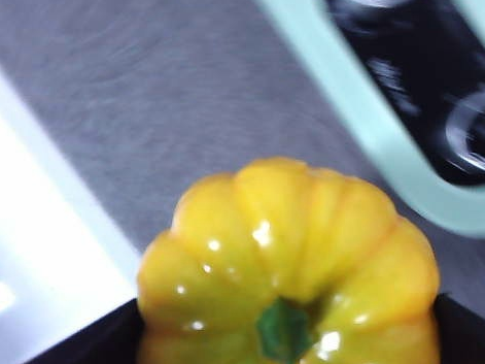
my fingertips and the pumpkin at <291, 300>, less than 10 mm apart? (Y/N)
N
